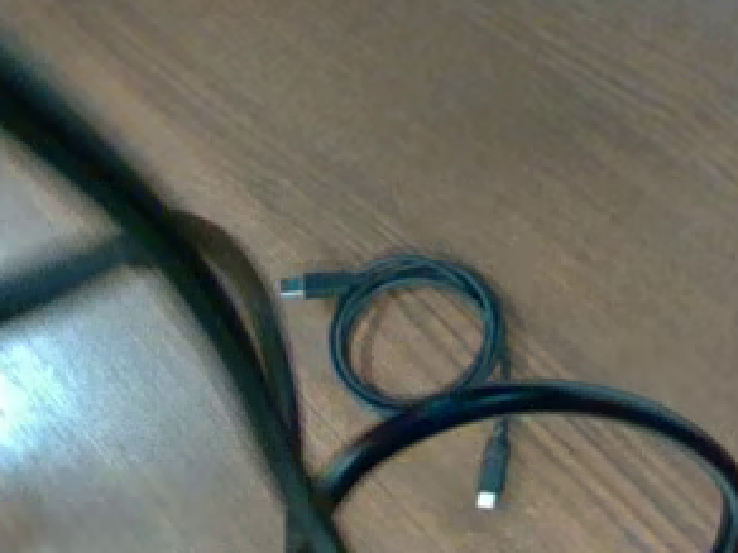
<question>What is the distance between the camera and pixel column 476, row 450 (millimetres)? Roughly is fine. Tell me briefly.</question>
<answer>I'd say 404 mm.</answer>
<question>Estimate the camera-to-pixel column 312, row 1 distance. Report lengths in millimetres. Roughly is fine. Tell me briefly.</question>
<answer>Pixel column 312, row 1 sits about 550 mm away.</answer>
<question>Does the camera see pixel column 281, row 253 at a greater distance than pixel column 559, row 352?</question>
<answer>Yes</answer>
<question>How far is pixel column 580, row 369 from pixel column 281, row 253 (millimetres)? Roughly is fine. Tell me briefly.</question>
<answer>Straight line: 181 mm.</answer>
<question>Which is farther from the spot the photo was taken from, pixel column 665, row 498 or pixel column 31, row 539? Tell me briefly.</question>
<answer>Pixel column 31, row 539 lies farther out.</answer>
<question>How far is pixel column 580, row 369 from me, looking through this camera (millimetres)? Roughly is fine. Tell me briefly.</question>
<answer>Estimated at 407 mm.</answer>
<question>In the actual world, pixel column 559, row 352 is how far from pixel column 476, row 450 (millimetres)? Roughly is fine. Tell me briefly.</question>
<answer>Approximately 65 mm.</answer>
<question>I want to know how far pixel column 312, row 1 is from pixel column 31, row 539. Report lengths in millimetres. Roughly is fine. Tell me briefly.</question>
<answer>Close to 375 mm.</answer>
